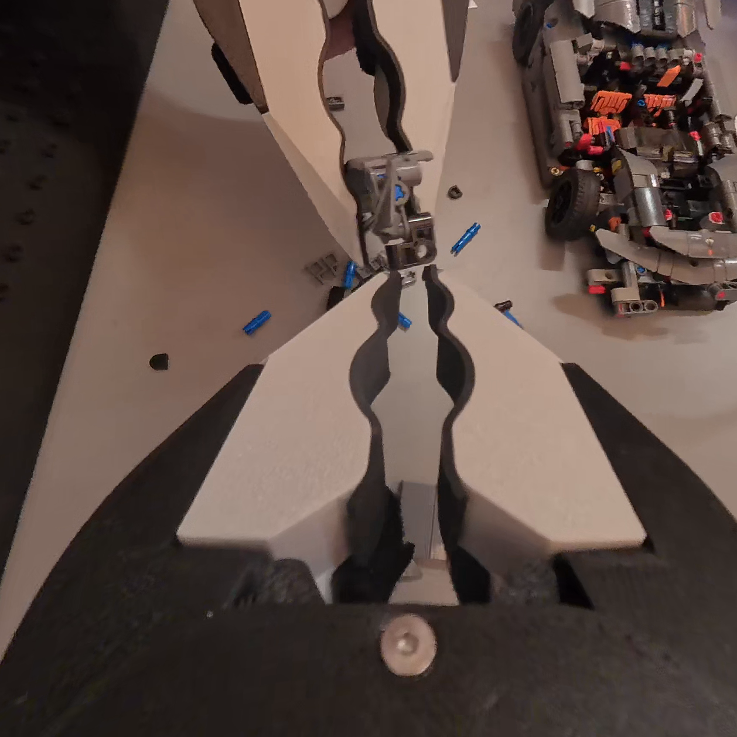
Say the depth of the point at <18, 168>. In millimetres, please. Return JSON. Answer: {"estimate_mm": 259}
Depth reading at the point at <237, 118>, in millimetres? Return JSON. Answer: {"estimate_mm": 301}
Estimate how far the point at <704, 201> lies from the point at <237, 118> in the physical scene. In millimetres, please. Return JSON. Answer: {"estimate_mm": 302}
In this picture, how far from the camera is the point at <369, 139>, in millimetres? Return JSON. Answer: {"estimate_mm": 302}
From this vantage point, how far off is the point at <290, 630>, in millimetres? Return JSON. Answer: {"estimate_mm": 55}
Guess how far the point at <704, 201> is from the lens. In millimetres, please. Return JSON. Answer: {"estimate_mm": 265}
